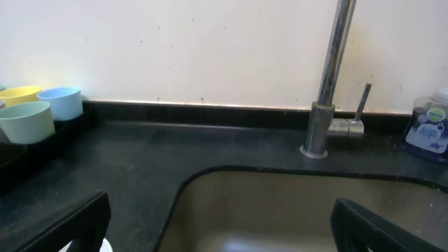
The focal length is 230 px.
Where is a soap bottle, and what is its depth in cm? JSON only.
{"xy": [427, 129], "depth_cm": 40.8}
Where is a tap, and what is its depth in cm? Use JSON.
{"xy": [329, 91], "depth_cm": 37.1}
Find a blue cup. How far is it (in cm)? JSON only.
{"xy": [62, 101], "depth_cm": 44.4}
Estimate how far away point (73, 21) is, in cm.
45.5
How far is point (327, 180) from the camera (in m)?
0.376
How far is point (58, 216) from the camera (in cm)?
7.3
